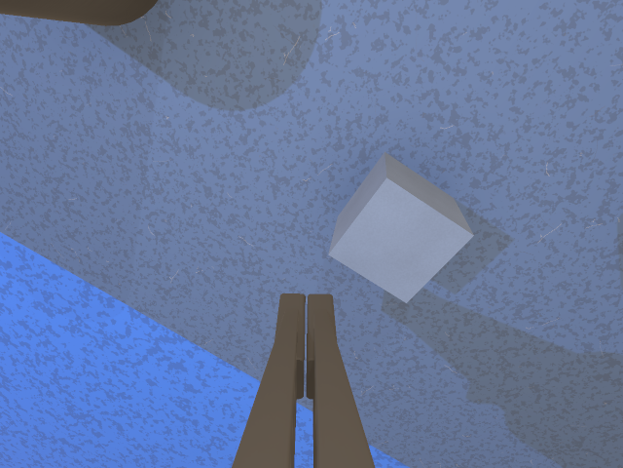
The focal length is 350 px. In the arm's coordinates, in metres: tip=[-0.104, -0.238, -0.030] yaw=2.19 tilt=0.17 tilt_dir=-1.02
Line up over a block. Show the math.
Block: at (398, 229)
Going straight down, the gripper lands at: (325, 244)
Error right in the picture ~ 0.035 m
Error up in the picture ~ 0.033 m
Picture right, in the arm's axes = (cos(yaw), sin(yaw)) = (cos(2.19), sin(2.19)) = (-0.580, 0.814)
Picture up, in the arm's axes = (-sin(yaw), cos(yaw)) = (-0.814, -0.580)
Move = error right * picture right + error up * picture up = 0.035 * (-0.580, 0.814) + 0.033 * (-0.814, -0.580) = (-0.047, 0.009) m
Target = tip + move = (-0.104, -0.238) + (-0.047, 0.009) = (-0.151, -0.229) m
Length of the move = sqrt((-0.047)**2 + 0.009**2) = 0.048 m
Lined up already (within 0.02 m)? 0.048 >= 0.02, so no
